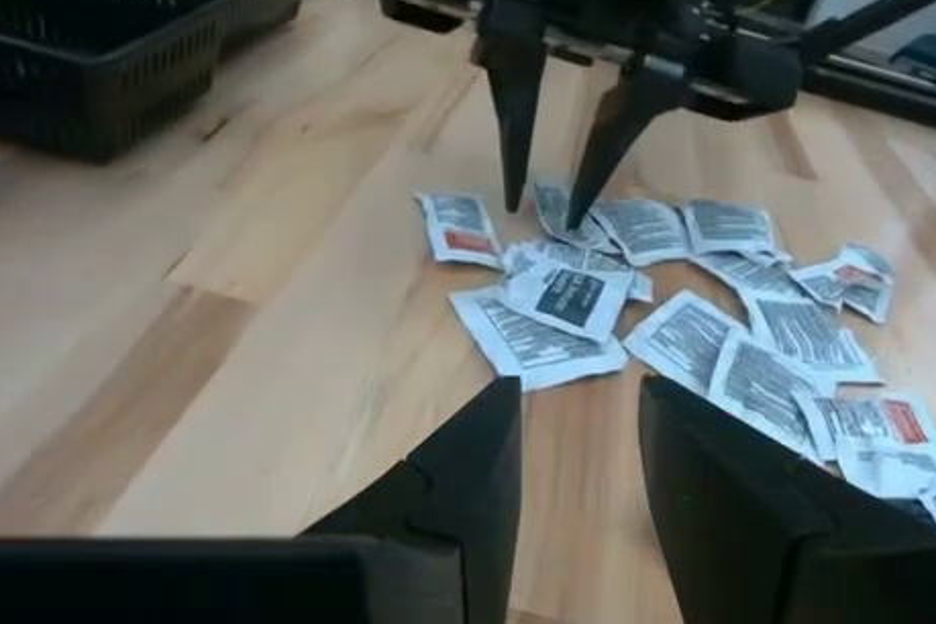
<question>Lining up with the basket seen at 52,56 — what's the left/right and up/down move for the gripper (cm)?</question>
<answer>You'd go 18.2 cm left and 5.6 cm up.</answer>
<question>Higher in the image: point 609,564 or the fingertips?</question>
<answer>The fingertips are higher in the image.</answer>
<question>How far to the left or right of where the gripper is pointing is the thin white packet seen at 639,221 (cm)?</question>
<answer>I'd say 4.7 cm right.</answer>
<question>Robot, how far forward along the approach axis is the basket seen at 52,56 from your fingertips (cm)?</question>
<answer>Still 15.5 cm.</answer>
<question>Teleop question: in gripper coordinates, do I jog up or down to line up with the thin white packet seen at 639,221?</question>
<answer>Go down.</answer>
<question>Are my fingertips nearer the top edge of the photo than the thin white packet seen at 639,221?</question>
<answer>No.</answer>
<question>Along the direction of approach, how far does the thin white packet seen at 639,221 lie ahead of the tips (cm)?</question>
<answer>Something like 23.3 cm.</answer>
